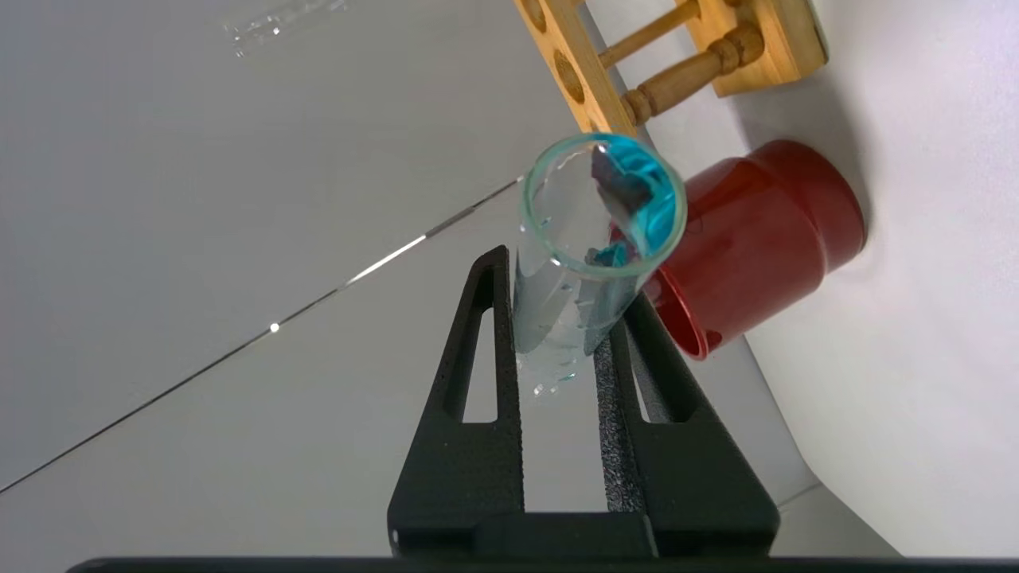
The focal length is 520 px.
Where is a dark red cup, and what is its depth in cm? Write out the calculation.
Pixel: (773, 233)
Endpoints: (704, 171), (788, 305)
Apparent size = √((788 − 704)² + (305 − 171)²) = 158 px
True size ≈ 7.4 cm
Depth = focal length × true size / apparent size = 520 × 7.4 / 158 = 24.4 cm
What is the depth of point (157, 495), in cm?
45.5
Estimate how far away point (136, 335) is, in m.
0.417
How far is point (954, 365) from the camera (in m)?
0.226
